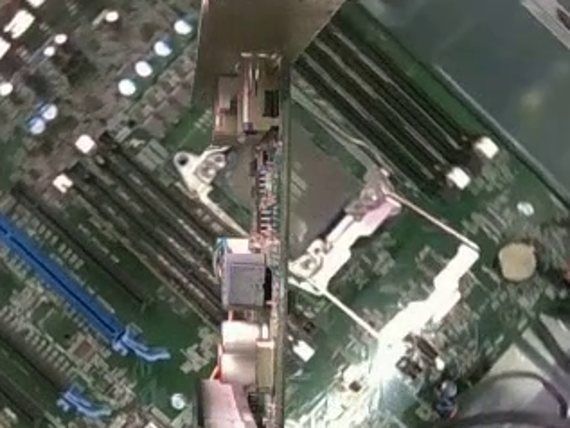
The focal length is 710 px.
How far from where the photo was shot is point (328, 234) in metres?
0.37

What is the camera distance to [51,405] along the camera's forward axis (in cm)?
34.9

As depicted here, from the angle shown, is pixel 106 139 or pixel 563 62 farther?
pixel 106 139

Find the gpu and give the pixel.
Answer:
(256, 191)

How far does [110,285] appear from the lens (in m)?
0.35

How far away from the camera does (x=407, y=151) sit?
0.38 metres

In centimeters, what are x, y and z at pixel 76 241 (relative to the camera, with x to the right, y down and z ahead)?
(-10.5, 1.4, 34.5)

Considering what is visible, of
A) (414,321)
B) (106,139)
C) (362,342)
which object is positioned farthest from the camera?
(362,342)

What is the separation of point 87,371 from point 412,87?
0.22 m

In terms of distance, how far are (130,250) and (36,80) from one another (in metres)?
0.10

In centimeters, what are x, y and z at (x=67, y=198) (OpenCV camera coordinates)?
(-11.1, -0.8, 35.3)

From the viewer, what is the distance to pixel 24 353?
13.52 inches

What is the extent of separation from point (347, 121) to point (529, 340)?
0.15 m

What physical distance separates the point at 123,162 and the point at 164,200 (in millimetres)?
28

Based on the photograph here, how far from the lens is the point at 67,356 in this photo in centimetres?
35.1

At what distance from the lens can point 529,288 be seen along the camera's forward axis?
0.38 m

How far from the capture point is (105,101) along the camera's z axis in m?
0.36

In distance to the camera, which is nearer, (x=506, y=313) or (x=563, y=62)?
(x=563, y=62)
